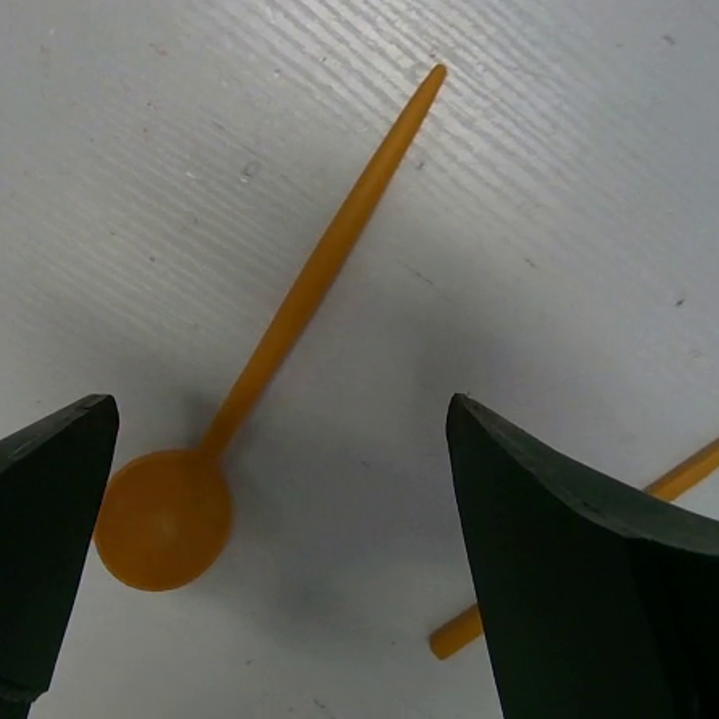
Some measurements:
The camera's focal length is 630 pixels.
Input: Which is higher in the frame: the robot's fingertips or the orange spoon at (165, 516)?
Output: the robot's fingertips
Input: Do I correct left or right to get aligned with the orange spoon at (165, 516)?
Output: left
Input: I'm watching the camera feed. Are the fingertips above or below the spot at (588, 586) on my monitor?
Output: above
